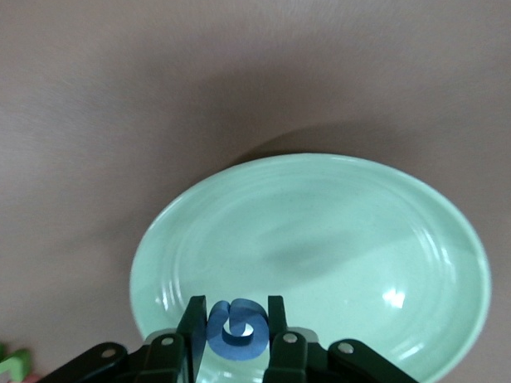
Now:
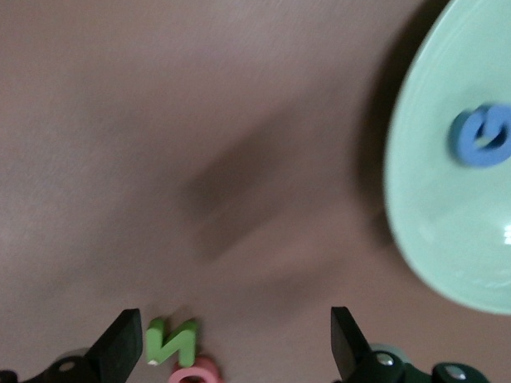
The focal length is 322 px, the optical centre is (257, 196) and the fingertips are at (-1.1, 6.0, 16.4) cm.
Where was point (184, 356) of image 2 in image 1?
[13, 375]
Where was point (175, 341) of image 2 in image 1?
[7, 362]
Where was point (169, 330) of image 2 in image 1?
[4, 354]
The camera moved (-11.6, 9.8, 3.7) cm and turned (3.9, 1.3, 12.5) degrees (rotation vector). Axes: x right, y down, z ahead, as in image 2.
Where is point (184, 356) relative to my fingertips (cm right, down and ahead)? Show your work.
Match in image 1: (13, 375)
Lens distortion: small
Corrected for the turn = (13, 375) rotated by (-3.9, -1.3, -12.5) degrees = (39, 462)
Shift in x = 39 - 184 = -145 px
Pixels from centre = 39 - 257 = -218 px
Depth = (focal length * move right - pixels from centre * move ahead) / shift = (322 * (-11.6) - (-218) * 3.7) / (-145) = (-3735.2 - (-806.6)) / (-145) = -2928.6 / (-145) = 20.2 cm
Right of the camera ≈ -4.6 cm
Down from the camera ≈ 10.2 cm
From the fingertips = (right, down, depth) - fingertips = (-4.6, 10.2, 20.2) - (-1.1, 6.0, 16.4) = (-3.5, 4.2, 3.8) cm
Between the fingers? no
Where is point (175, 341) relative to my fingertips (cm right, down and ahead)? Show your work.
Match in image 1: (7, 362)
Lens distortion: small
Corrected for the turn = (7, 362) rotated by (-3.9, -1.3, -12.5) degrees = (31, 449)
Shift in x = 31 - 175 = -144 px
Pixels from centre = 31 - 257 = -226 px
Depth = (focal length * move right - pixels from centre * move ahead) / shift = (322 * (-11.6) - (-226) * 3.7) / (-144) = (-3735.2 - (-836.2)) / (-144) = -2899 / (-144) = 20.1 cm
Right of the camera = (x - centre x) * depth / focal length = (175 - 257) * 20.1 / 322 = -5.1 cm
Down from the camera = (y - centre y) * depth / focal length = (341 - 196) * 20.1 / 322 = 9.1 cm
From the fingertips = (right, down, depth) - fingertips = (-5.1, 9.1, 20.1) - (-1.1, 6.0, 16.4) = (-4.0, 3.1, 3.7) cm
Between the fingers? no
